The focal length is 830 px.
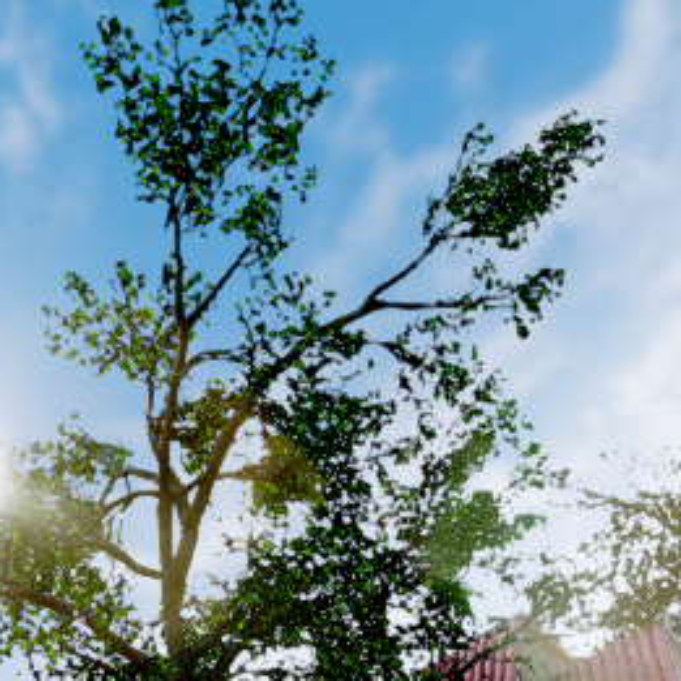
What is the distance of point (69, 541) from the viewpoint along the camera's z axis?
82.6ft

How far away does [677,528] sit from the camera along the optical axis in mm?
33699

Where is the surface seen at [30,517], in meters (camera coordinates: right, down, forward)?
(-8.94, 5.24, 23.58)

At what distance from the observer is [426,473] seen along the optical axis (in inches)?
859

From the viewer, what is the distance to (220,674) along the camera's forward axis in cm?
2357

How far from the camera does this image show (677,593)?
108ft

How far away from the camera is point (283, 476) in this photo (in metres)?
26.1

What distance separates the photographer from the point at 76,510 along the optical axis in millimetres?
25303

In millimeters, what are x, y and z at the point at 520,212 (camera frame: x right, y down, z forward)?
(6380, -4172, 30831)

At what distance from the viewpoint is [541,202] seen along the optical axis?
29.1 m

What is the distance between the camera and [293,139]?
22464 millimetres
